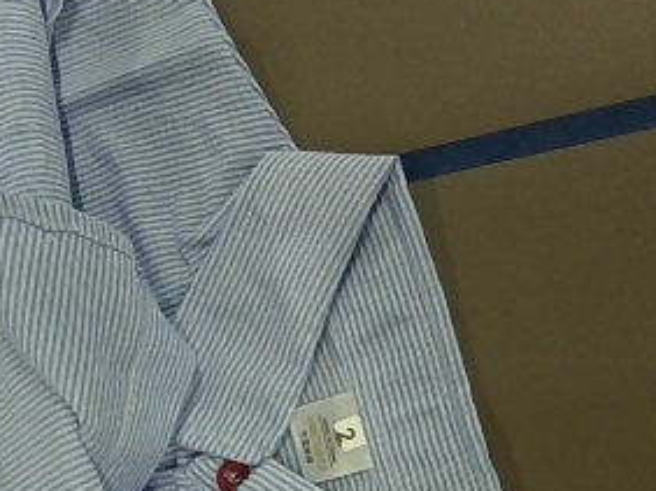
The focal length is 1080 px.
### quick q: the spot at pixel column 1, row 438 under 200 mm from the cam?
Nope

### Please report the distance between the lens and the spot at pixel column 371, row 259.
Somewhere near 345 mm.

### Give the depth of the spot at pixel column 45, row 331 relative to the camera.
The spot at pixel column 45, row 331 sits about 342 mm away.

